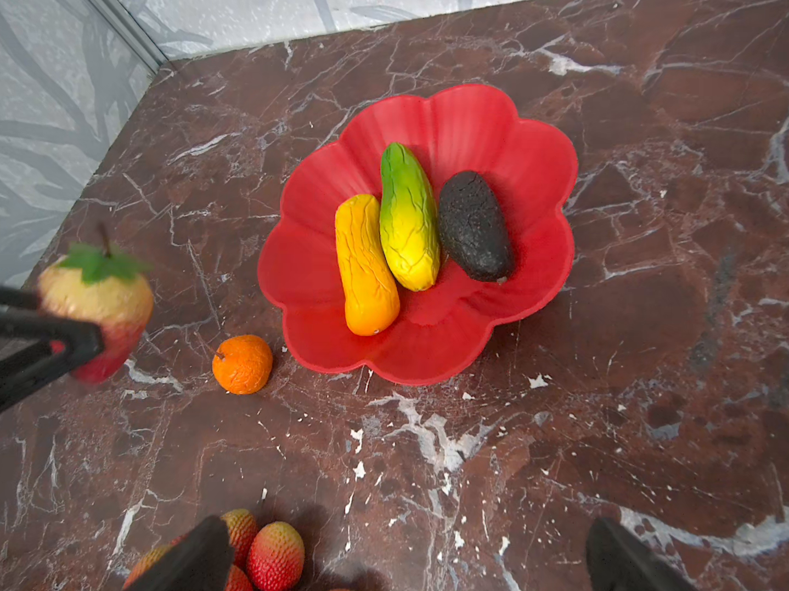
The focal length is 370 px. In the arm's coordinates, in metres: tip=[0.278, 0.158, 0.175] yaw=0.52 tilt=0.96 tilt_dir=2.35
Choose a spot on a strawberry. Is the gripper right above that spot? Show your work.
Strawberry: at (100, 309)
Where the gripper would land: (489, 518)
Offset right in the image ≈ -0.164 m
Offset up in the image ≈ 0.092 m
Image right, in the arm's axes = (cos(yaw), sin(yaw)) = (cos(0.52), sin(0.52)) = (0.868, 0.497)
Image up, in the arm's axes = (-sin(yaw), cos(yaw)) = (-0.497, 0.868)
Move = offset right * image right + offset up * image up = -0.164 * (0.868, 0.497) + 0.092 * (-0.497, 0.868) = (-0.188, -0.002) m
New position = tip + move = (0.278, 0.158) + (-0.188, -0.002) = (0.090, 0.156) m
Length of the move = sqrt((-0.188)^2 + (-0.002)^2) = 0.188 m
Lined up (within 0.02 m)? 0.188 >= 0.02, so no
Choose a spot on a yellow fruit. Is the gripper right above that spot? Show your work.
Yellow fruit: at (364, 264)
Where the gripper would land: (489, 518)
Offset right in the image ≈ -0.073 m
Offset up in the image ≈ 0.167 m
Image right, in the arm's axes = (cos(yaw), sin(yaw)) = (cos(0.52), sin(0.52)) = (0.868, 0.497)
Image up, in the arm's axes = (-sin(yaw), cos(yaw)) = (-0.497, 0.868)
Move = offset right * image right + offset up * image up = -0.073 * (0.868, 0.497) + 0.167 * (-0.497, 0.868) = (-0.146, 0.109) m
New position = tip + move = (0.278, 0.158) + (-0.146, 0.109) = (0.132, 0.267) m
Length of the move = sqrt((-0.146)^2 + 0.109^2) = 0.182 m
Lined up (within 0.02 m)? 0.182 >= 0.02, so no
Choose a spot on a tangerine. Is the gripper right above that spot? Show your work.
Tangerine: at (241, 364)
Where the gripper would land: (489, 518)
Offset right in the image ≈ -0.184 m
Offset up in the image ≈ 0.107 m
Image right, in the arm's axes = (cos(yaw), sin(yaw)) = (cos(0.52), sin(0.52)) = (0.868, 0.497)
Image up, in the arm's axes = (-sin(yaw), cos(yaw)) = (-0.497, 0.868)
Move = offset right * image right + offset up * image up = -0.184 * (0.868, 0.497) + 0.107 * (-0.497, 0.868) = (-0.213, 0.001) m
New position = tip + move = (0.278, 0.158) + (-0.213, 0.001) = (0.065, 0.159) m
Length of the move = sqrt((-0.213)^2 + 0.001^2) = 0.213 m
Lined up (within 0.02 m)? 0.213 >= 0.02, so no
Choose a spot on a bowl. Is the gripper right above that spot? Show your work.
Bowl: at (535, 150)
Where the gripper would land: (489, 518)
Offset right in the image ≈ 0.064 m
Offset up in the image ≈ 0.235 m
Image right, in the arm's axes = (cos(yaw), sin(yaw)) = (cos(0.52), sin(0.52)) = (0.868, 0.497)
Image up, in the arm's axes = (-sin(yaw), cos(yaw)) = (-0.497, 0.868)
Move = offset right * image right + offset up * image up = 0.064 * (0.868, 0.497) + 0.235 * (-0.497, 0.868) = (-0.061, 0.236) m
New position = tip + move = (0.278, 0.158) + (-0.061, 0.236) = (0.217, 0.394) m
Length of the move = sqrt((-0.061)^2 + 0.236^2) = 0.244 m
Lined up (within 0.02 m)? 0.244 >= 0.02, so no
